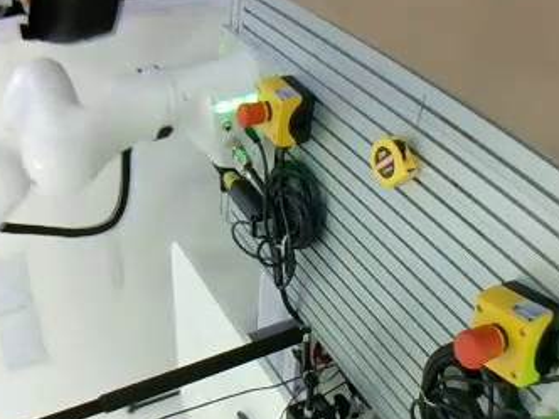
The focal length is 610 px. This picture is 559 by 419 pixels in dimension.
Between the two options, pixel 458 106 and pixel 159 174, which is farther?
pixel 159 174

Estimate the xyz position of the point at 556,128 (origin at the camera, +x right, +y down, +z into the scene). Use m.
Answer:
(0.176, -0.055, 0.361)

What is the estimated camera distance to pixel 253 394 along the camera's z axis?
3.690 feet

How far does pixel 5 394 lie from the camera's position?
2.228m

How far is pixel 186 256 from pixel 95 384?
145.5 centimetres

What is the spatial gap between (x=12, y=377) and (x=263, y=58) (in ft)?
6.060

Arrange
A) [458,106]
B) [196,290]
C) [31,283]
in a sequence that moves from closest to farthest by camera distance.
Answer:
1. [458,106]
2. [196,290]
3. [31,283]

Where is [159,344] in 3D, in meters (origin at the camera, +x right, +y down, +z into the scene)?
(-0.530, 0.574, 2.567)

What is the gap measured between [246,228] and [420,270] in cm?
47.4

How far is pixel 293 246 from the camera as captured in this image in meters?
0.973

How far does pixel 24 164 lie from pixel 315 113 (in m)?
0.433

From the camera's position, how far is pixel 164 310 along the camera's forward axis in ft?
8.240

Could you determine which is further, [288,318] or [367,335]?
[288,318]

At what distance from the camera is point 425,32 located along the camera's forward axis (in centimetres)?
44.9

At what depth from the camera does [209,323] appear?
4.107 feet

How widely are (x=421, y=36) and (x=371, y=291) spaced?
0.483 m

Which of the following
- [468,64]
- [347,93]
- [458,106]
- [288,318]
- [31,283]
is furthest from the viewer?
[31,283]

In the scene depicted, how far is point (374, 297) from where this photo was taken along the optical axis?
85.5cm

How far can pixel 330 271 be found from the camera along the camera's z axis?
37.40 inches

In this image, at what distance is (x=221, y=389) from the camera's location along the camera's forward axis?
4.111 feet

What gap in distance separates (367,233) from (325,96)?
20.2cm

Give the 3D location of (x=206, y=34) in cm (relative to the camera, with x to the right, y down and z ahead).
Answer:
(-27.2, -63.2, 213.8)

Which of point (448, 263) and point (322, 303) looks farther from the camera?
point (322, 303)
